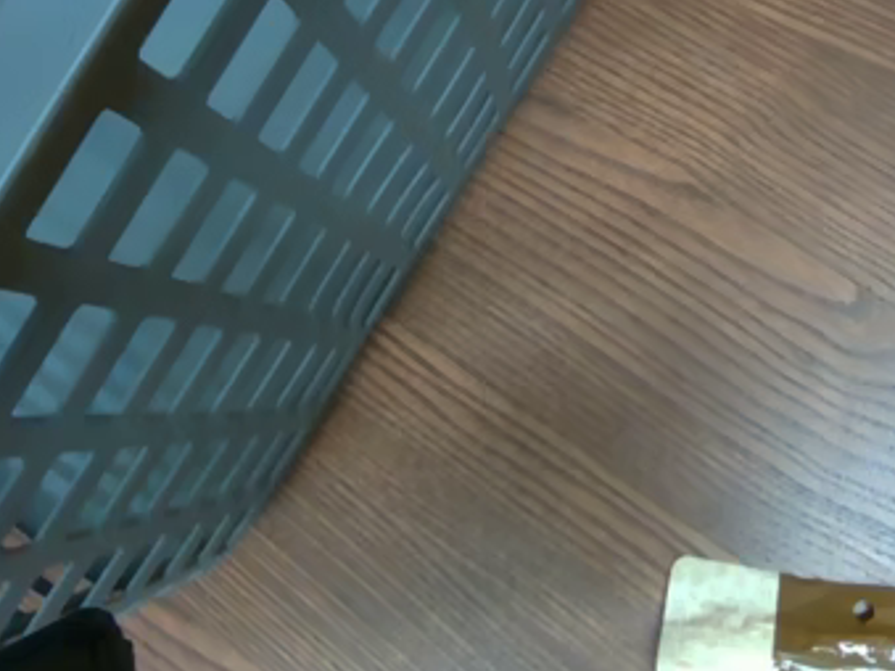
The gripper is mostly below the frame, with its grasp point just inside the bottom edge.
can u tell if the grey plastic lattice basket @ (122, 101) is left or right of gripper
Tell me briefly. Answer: Left, that's it.
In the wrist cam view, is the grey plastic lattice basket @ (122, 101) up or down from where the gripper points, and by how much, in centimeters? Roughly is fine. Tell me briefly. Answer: Looks like 5 cm up.
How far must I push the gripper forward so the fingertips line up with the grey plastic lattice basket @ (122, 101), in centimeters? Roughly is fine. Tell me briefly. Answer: Around 8 cm forward.
